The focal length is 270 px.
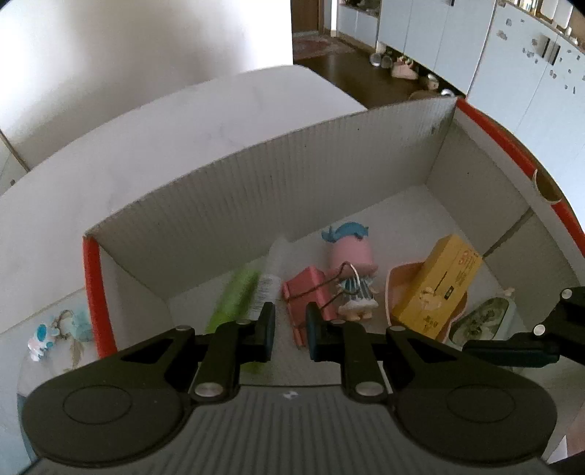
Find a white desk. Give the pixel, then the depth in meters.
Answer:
[182, 121], 0.326 meters

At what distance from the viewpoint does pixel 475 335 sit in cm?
15.4

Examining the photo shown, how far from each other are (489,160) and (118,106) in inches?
45.38

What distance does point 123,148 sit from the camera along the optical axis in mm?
309

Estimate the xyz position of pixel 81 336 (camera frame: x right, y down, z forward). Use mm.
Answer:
(-179, 81, 174)

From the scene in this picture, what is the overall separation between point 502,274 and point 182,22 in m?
1.101

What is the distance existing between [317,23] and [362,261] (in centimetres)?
302.1

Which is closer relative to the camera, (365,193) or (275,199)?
(275,199)

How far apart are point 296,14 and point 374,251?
2.844 meters

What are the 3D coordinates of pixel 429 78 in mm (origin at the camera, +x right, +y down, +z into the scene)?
(1020, -1197, 1544)

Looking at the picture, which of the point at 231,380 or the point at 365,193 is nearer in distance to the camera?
the point at 231,380

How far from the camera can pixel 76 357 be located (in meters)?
0.179

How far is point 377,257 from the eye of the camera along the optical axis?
0.218 metres

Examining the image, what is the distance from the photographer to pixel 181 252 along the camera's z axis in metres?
0.169

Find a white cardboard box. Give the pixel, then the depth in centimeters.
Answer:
[256,189], 16.1 centimeters

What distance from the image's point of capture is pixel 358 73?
179.7 cm

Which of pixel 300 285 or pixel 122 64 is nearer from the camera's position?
pixel 300 285

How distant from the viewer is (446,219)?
9.11 inches

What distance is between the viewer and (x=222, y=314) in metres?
0.178
